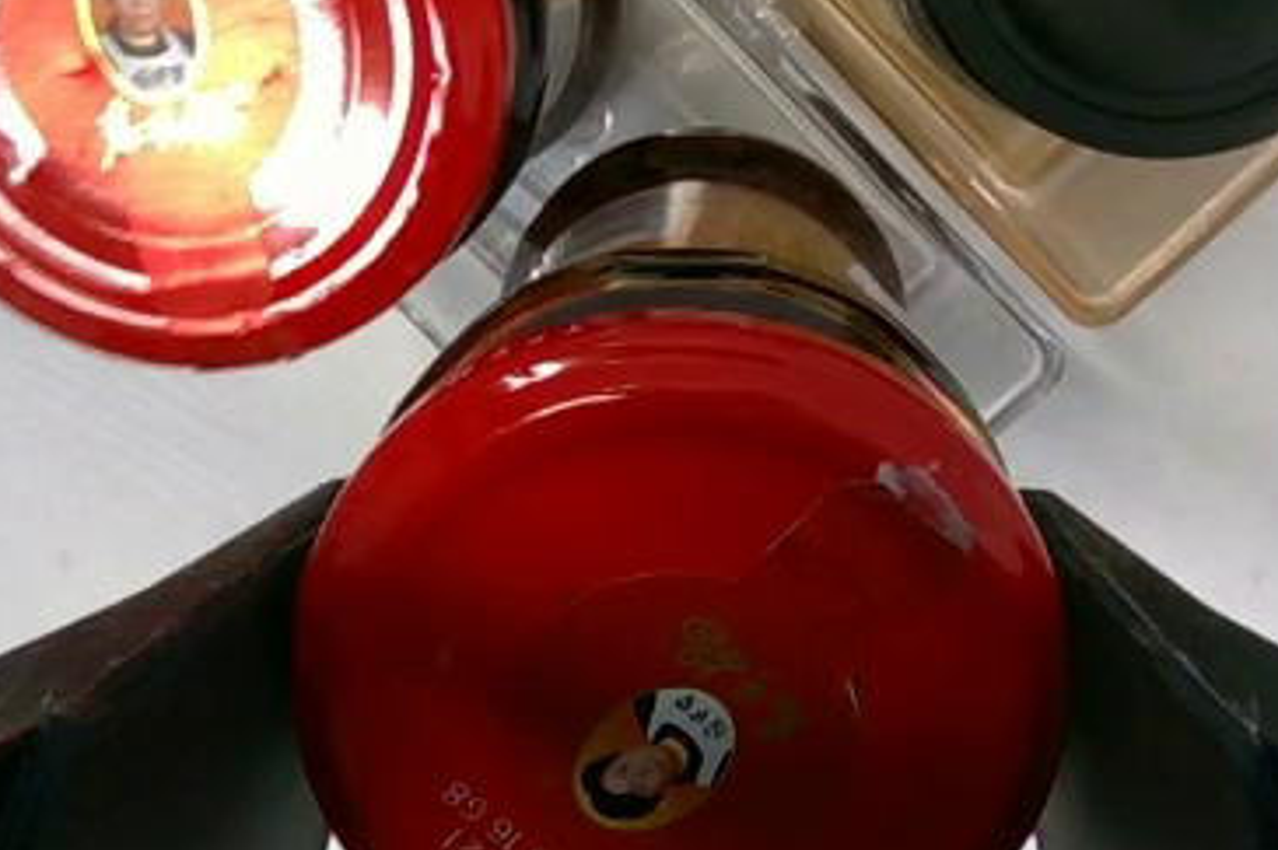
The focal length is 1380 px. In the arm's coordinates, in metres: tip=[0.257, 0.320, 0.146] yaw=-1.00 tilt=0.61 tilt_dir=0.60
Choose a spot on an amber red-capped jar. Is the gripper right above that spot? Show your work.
Amber red-capped jar: at (684, 659)
Where the gripper would land: (690, 516)
Error right in the image ≈ 0.003 m
Error up in the image ≈ 0.004 m
Image right, in the arm's axes = (cos(yaw), sin(yaw)) = (cos(-1.00), sin(-1.00)) = (0.540, -0.841)
Image up, in the arm's axes = (-sin(yaw), cos(yaw)) = (0.841, 0.540)
Move = error right · image right + error up · image up = 0.003 · (0.540, -0.841) + 0.004 · (0.841, 0.540) = (0.005, 0.000) m
New position = tip + move = (0.257, 0.320) + (0.005, 0.000) = (0.262, 0.320) m
Distance to move = √(0.005² + 0.000²) = 0.005 m
Lined up (within 0.02 m)? 0.005 < 0.02, so yes
